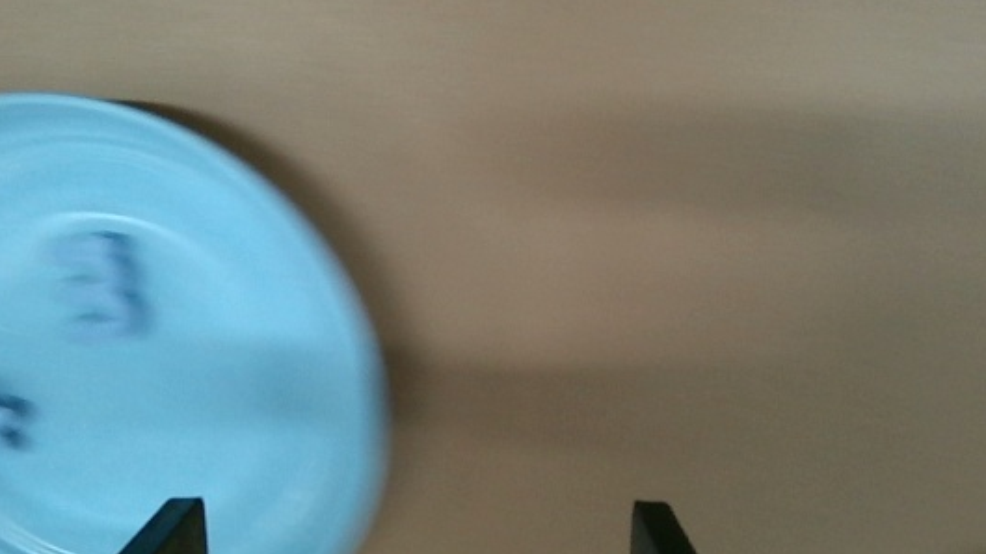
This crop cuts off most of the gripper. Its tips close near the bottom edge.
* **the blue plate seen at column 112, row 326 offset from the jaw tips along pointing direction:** 86 mm.
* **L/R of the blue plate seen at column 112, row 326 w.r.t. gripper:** Left.
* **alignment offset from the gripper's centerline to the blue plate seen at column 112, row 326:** Left 111 mm and up 35 mm.
